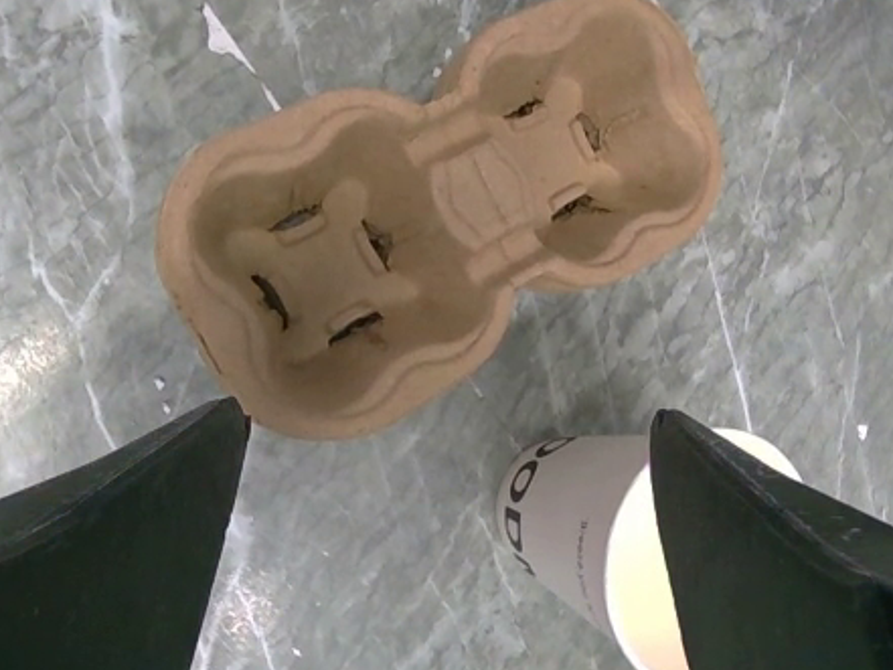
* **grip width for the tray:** 9 centimetres
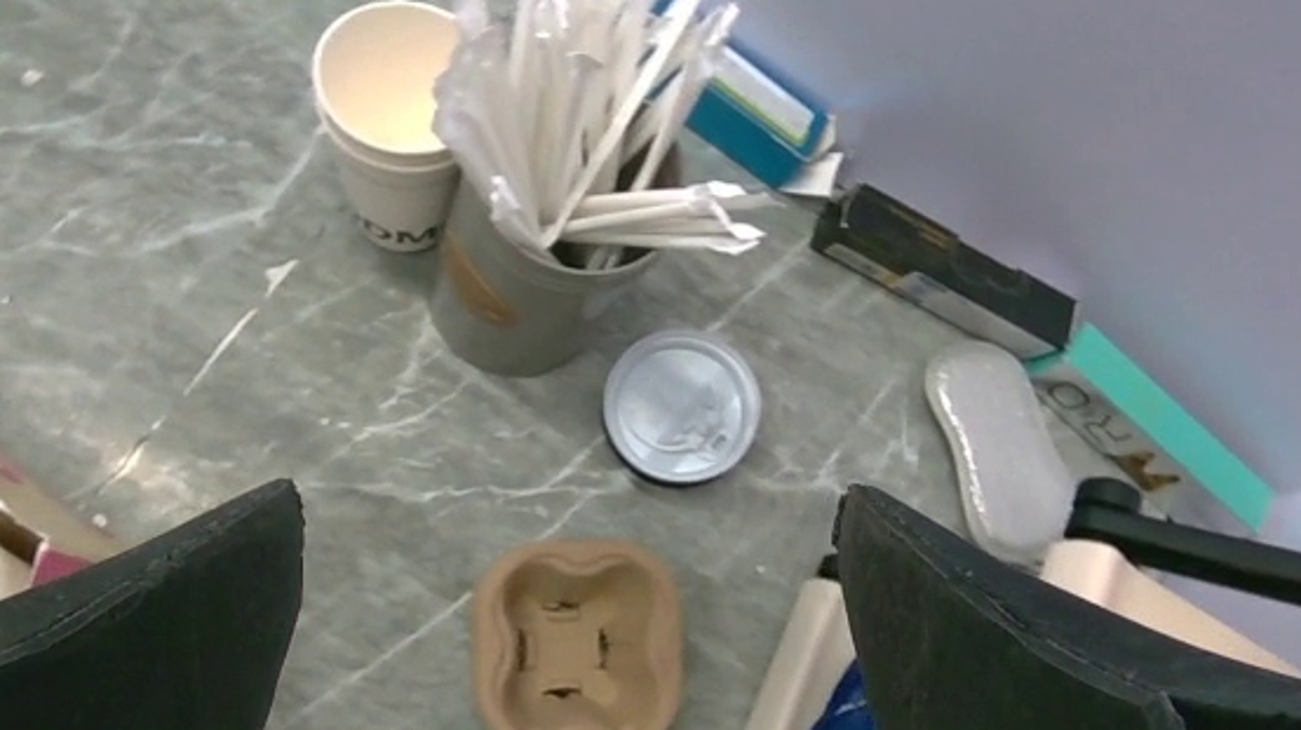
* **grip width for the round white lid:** 9 centimetres
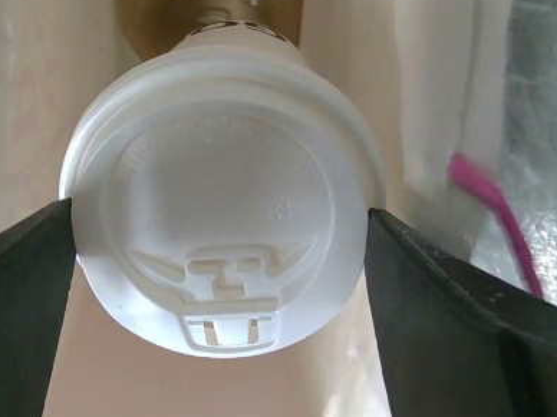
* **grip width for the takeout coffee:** 8 centimetres
